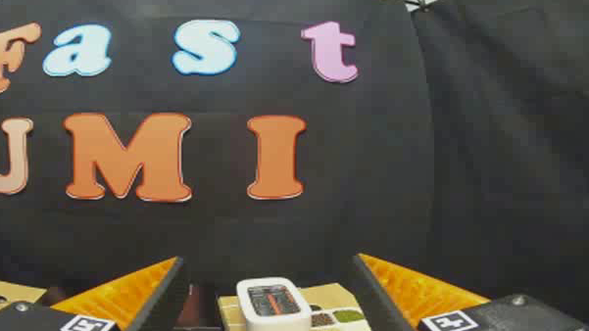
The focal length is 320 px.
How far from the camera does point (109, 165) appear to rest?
30.83 inches

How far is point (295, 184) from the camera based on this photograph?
3.065ft

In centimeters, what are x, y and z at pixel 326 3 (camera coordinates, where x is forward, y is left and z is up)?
(98.3, -12.4, 64.4)

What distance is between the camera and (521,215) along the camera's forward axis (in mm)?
806

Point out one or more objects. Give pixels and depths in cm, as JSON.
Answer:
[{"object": "white pop-up toaster", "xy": [272, 314], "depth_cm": 52.4}]

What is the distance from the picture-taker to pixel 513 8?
2.517ft

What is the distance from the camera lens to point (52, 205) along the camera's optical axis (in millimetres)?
731

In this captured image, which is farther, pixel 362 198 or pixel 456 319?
pixel 362 198

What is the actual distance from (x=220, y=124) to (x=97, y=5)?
63.0cm

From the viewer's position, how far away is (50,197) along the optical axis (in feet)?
2.396

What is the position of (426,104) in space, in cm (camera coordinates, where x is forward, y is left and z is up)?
(108.9, -48.9, 25.0)

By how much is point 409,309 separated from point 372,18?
1184 mm

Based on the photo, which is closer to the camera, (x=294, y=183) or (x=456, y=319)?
(x=456, y=319)

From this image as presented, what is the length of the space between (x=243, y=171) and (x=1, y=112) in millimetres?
823

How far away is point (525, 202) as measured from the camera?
0.797 m

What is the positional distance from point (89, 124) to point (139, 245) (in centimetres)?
41.8

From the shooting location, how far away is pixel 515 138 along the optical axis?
83.6 centimetres

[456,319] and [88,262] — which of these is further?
[88,262]
